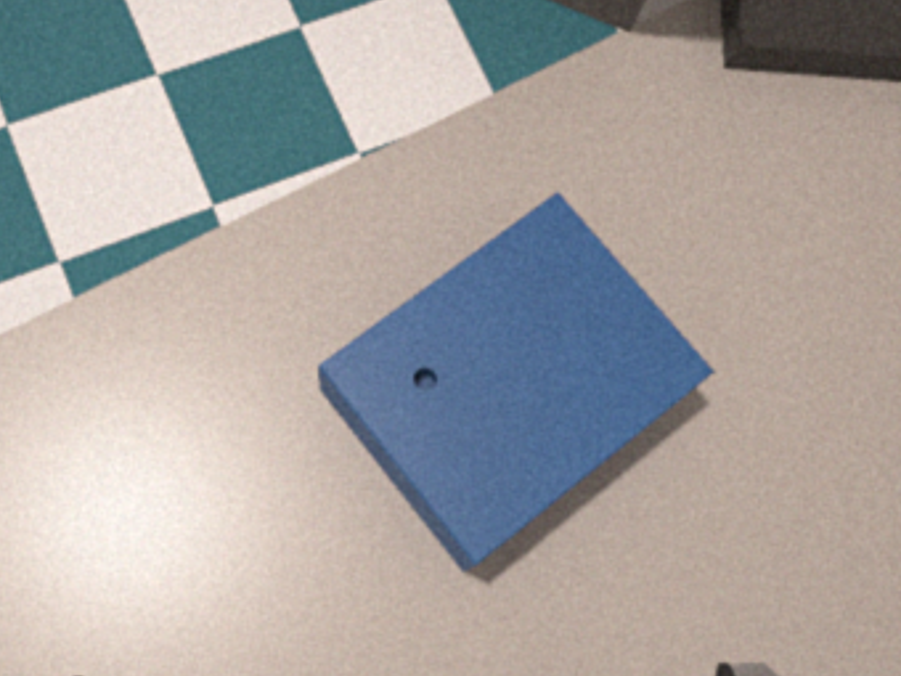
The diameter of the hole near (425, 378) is 5 mm.
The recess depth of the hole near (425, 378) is 5 mm.
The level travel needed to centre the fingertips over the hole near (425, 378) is 59 mm.
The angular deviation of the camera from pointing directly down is 19°.
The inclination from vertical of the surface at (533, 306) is 90°.
